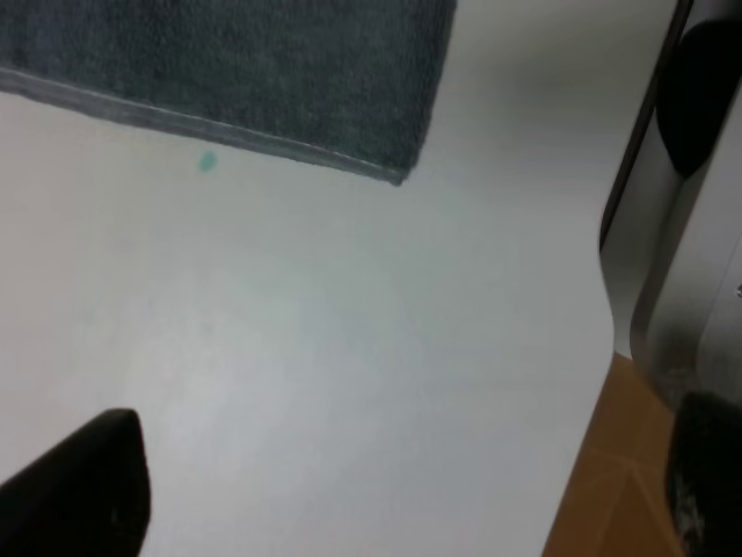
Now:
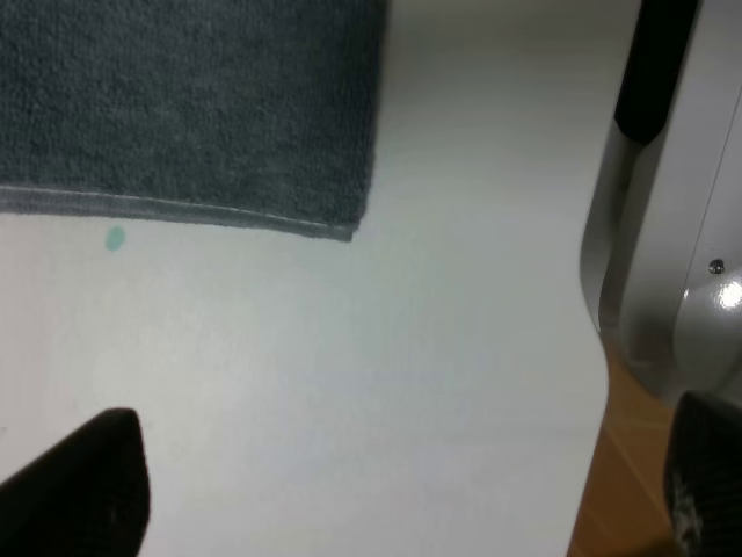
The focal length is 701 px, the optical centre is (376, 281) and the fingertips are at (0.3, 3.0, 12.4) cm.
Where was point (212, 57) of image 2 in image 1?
[307, 17]
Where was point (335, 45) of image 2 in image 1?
[409, 16]
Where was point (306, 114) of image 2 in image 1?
[377, 71]
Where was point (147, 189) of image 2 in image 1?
[240, 120]
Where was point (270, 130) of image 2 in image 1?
[346, 82]
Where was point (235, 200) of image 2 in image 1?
[310, 137]
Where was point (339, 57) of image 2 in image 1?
[410, 26]
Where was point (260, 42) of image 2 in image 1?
[347, 8]
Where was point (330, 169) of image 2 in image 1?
[391, 119]
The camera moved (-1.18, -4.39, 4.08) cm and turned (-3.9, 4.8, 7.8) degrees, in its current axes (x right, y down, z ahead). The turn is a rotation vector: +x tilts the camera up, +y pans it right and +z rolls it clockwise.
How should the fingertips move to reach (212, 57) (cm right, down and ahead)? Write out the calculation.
Match in image 1: (307, 17)
Lens distortion: small
Corrected for the turn = (307, 17) rotated by (3.9, -4.8, -7.8) degrees = (204, -27)
Parallax in y = -27 - 57 = -84 px
Pixels from centre = -27 - 281 = -308 px
Depth = (focal length * move down - pixels from centre * move ahead) / parallax = (701 * (-4.39) - (-308) * 4.08) / (-84) = (-3077.39 - (-1256.64)) / (-84) = -1820.75 / (-84) = 21.7 cm
Right of the camera = (x - centre x) * depth / focal length = (212 - 376) * 21.7 / 701 = -5.1 cm
Down from the camera = (y - centre y) * depth / focal length = (57 - 281) * 21.7 / 701 = -6.9 cm
Offset = (right, down, depth) - fingertips = (-5.1, -6.9, 21.7) - (0.3, 3.0, 12.4) = (-5.4, -9.9, 9.3) cm
Between the fingers? no
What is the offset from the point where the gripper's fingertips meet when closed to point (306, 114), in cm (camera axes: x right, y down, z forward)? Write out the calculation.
Match in image 1: (377, 71)
Lens distortion: small
Corrected for the turn = (377, 71) rotated by (3.9, -4.8, -7.8) degrees = (285, 23)
Parallax in y = 23 - 114 = -91 px
Pixels from centre = 23 - 281 = -258 px
Depth = (focal length * move down - pixels from centre * move ahead) / parallax = (701 * (-4.39) - (-258) * 4.08) / (-91) = (-3077.39 - (-1052.64)) / (-91) = -2024.75 / (-91) = 22.2 cm
Right of the camera = (x - centre x) * depth / focal length = (306 - 376) * 22.2 / 701 = -2.2 cm
Down from the camera = (y - centre y) * depth / focal length = (114 - 281) * 22.2 / 701 = -5.3 cm
Offset = (right, down, depth) - fingertips = (-2.2, -5.3, 22.2) - (0.3, 3.0, 12.4) = (-2.5, -8.3, 9.8) cm
Between the fingers? no
